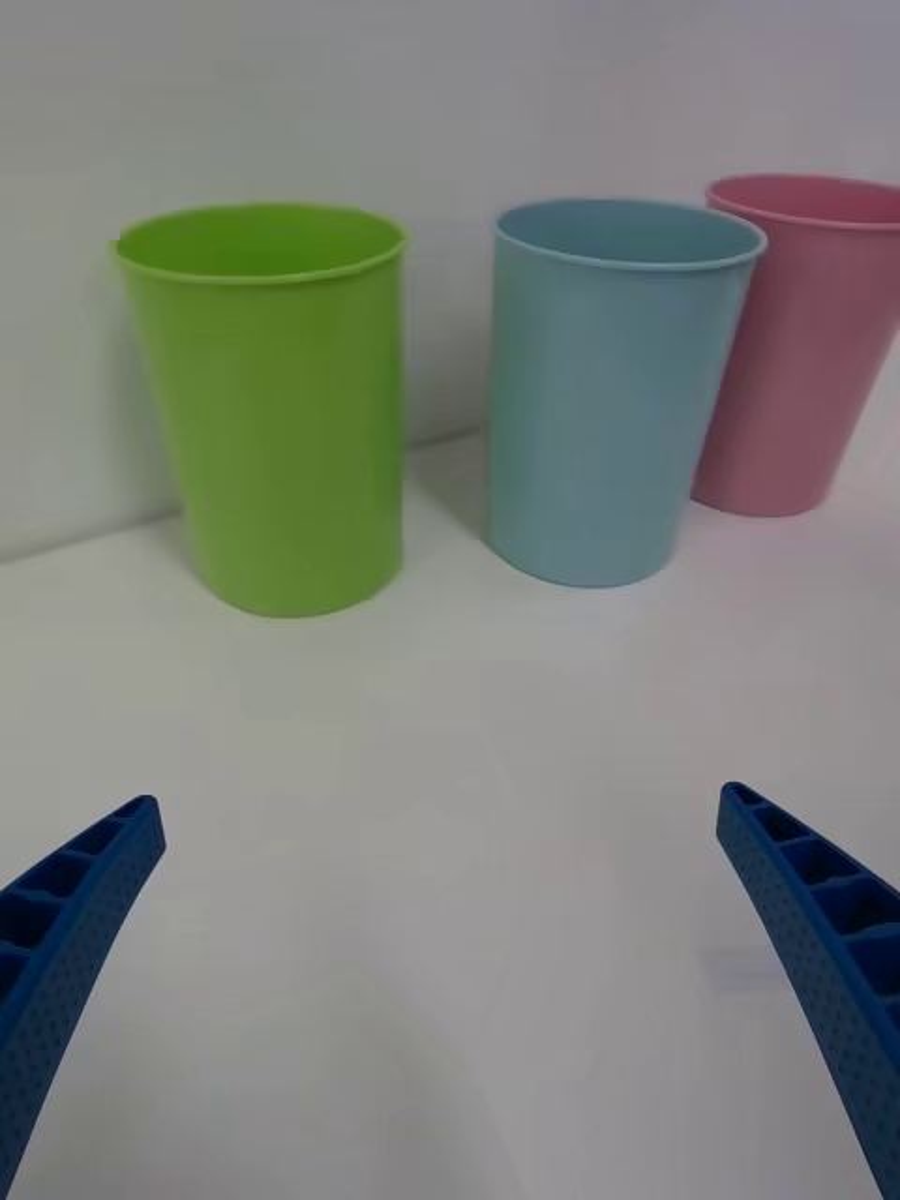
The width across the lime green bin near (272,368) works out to 13.9 centimeters.
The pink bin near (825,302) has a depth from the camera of 49.2 centimeters.
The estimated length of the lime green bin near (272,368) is 26.4 centimeters.
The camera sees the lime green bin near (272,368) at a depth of 38.7 centimeters.
